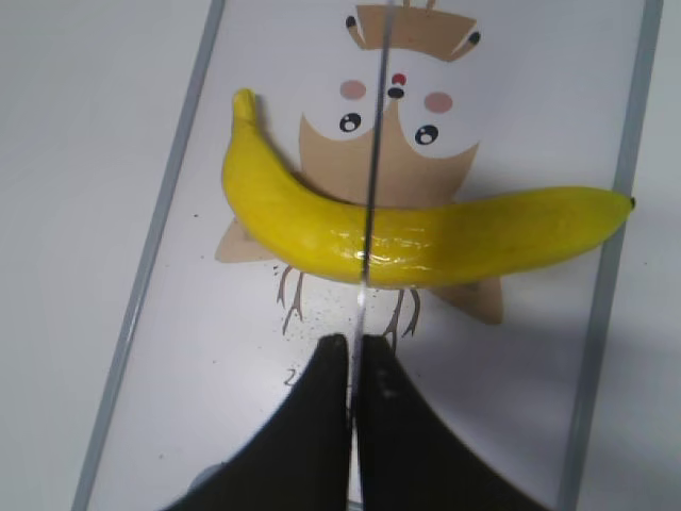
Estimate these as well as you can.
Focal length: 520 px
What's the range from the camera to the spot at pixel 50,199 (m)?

Approximately 0.291 metres

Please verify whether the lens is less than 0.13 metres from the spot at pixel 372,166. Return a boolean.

False

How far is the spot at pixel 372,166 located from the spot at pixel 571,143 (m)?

Approximately 0.093 metres

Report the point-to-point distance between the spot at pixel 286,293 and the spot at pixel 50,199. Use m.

Approximately 0.147 metres

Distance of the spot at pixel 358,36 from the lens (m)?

Approximately 0.270 metres

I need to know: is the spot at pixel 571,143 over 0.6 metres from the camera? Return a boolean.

False

